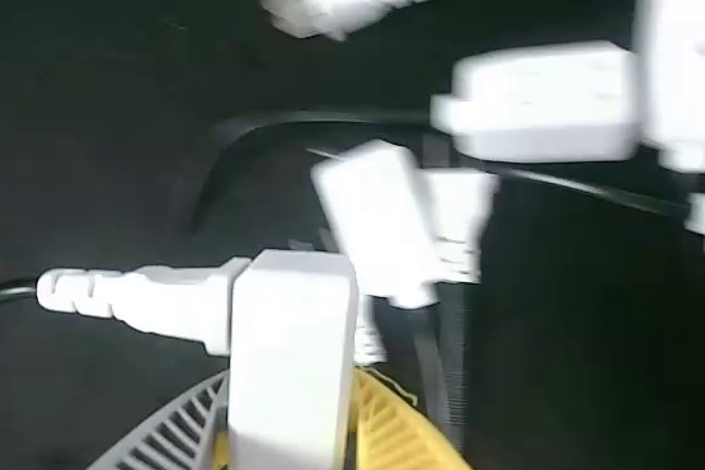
the white plug @ (536, 104) how wide about 36 mm
Measure longest side of the white plug @ (536, 104). about 67 mm
In this picture, how far from the camera is the white plug @ (536, 104)? about 187 mm
